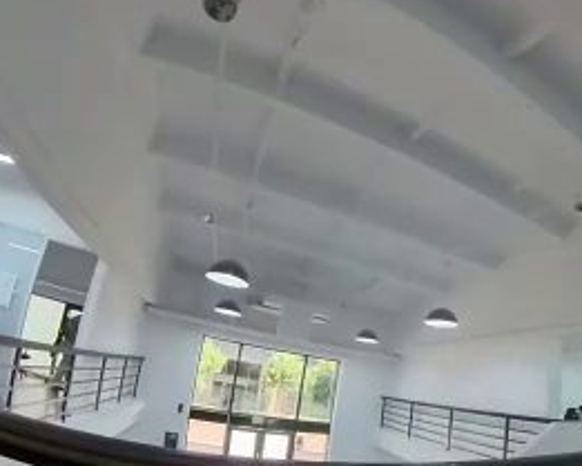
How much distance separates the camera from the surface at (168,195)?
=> about 221.2 inches
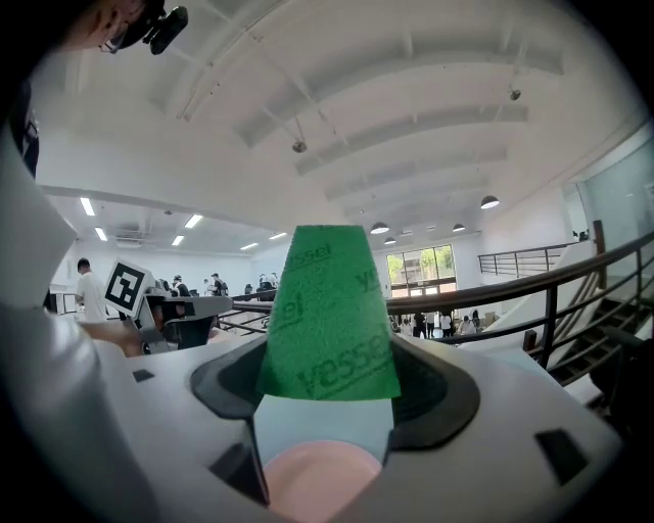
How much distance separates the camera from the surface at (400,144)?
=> about 110.6 inches
